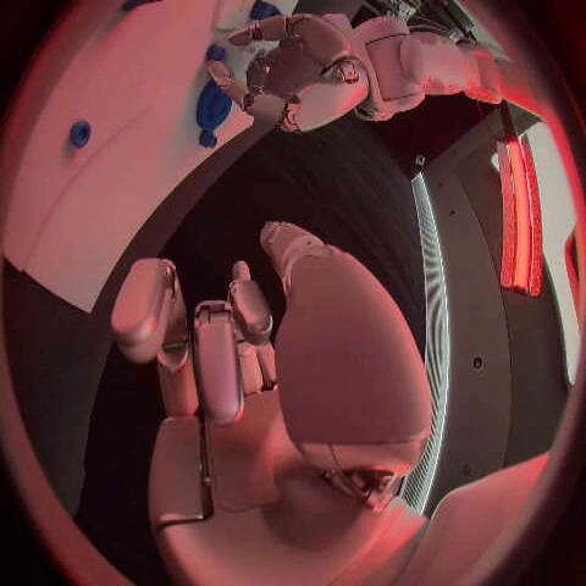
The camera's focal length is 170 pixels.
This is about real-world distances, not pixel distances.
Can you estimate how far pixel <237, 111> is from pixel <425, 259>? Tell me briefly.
I get 2.34 metres.
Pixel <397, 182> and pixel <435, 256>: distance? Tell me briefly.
About 0.91 metres.
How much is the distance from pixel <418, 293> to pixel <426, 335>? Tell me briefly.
I'd say 0.38 metres.
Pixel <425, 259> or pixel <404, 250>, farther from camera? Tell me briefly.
I think pixel <425, 259>.
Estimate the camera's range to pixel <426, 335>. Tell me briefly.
Around 1.40 metres.
